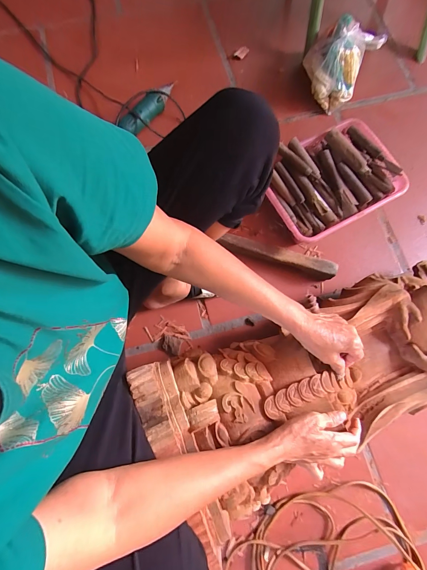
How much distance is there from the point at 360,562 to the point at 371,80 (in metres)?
1.230

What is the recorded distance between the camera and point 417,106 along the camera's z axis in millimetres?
845

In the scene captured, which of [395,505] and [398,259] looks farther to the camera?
[398,259]

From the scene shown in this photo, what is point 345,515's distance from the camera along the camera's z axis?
0.591 metres

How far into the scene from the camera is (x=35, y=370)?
268mm

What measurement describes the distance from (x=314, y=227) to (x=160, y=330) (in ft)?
1.443

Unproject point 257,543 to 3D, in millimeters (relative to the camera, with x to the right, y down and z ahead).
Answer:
(87, 509, 563)

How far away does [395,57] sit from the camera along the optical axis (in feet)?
2.921

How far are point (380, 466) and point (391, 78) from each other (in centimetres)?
109.4

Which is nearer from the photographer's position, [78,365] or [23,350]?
[23,350]

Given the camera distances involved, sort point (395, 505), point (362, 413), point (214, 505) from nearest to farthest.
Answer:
point (214, 505) < point (362, 413) < point (395, 505)

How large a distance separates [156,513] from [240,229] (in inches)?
23.14

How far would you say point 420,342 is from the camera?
1.672 feet

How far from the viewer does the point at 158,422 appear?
425 mm

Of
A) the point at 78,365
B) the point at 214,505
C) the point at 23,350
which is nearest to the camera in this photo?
the point at 23,350

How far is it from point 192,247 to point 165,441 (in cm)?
28.7

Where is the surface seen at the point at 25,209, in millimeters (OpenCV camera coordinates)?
(-103, -41, 157)

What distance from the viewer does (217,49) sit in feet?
2.741

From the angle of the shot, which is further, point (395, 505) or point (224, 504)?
point (395, 505)

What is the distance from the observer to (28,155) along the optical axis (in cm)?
14.9

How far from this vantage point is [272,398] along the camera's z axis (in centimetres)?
45.0

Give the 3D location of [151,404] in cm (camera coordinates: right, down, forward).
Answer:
(-9.5, 18.3, 43.8)

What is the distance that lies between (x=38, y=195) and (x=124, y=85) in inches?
42.15
